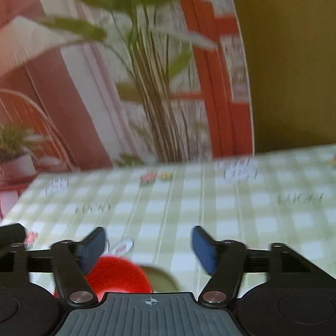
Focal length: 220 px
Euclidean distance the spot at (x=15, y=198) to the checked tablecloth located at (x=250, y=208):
80.6 cm.
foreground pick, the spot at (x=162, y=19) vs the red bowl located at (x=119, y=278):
The red bowl located at (x=119, y=278).
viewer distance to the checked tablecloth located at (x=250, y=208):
37.3 cm.
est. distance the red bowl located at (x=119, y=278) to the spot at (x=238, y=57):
45.7 cm.
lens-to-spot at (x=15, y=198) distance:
72.2 cm.
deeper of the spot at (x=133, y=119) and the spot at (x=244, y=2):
The spot at (x=133, y=119).
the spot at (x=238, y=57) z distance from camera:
42.2 cm.
